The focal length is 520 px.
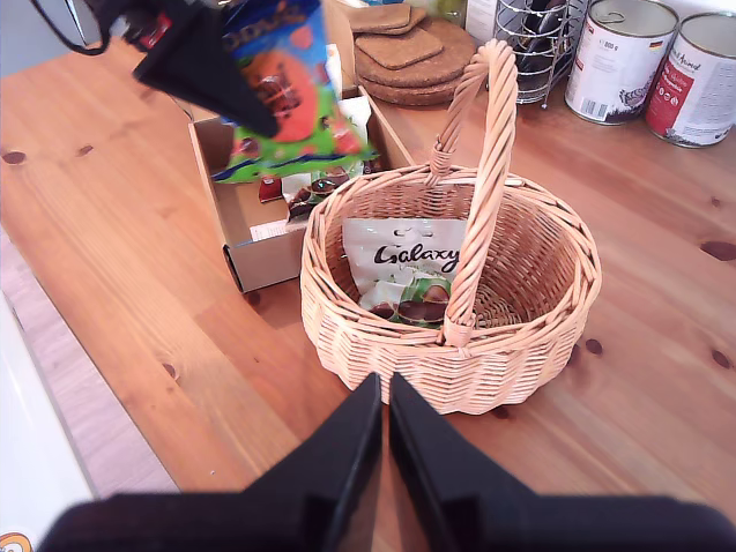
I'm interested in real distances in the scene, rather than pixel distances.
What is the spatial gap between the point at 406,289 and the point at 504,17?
43.1cm

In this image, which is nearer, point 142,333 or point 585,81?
point 142,333

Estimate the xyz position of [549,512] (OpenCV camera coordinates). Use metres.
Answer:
(0.019, 0.025, 0.054)

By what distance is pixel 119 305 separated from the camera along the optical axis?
1.643 feet

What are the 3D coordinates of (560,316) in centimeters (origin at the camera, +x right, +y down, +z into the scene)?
(12.6, 2.7, 34.1)

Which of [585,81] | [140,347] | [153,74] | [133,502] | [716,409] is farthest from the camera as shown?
[585,81]

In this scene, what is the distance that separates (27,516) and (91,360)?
132 millimetres

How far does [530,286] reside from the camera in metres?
0.462

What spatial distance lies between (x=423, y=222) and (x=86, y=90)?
57.3 cm

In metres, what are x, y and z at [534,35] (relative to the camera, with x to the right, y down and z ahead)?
(0.204, -0.296, 0.643)

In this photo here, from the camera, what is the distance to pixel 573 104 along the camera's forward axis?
2.209ft

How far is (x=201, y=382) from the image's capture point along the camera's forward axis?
0.446 m

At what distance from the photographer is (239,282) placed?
0.491m

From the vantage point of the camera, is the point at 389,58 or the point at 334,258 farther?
the point at 389,58

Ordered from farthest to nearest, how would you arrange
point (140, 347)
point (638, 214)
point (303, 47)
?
point (638, 214), point (140, 347), point (303, 47)

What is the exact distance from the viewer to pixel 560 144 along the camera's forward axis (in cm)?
64.1

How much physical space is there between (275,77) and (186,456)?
0.941ft

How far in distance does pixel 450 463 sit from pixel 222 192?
556mm

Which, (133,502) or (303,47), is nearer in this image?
(133,502)

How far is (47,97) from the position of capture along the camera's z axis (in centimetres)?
73.4

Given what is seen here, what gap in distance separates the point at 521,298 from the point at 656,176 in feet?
0.890

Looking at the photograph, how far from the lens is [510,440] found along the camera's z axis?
1.332 feet

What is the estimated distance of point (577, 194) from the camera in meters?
0.583
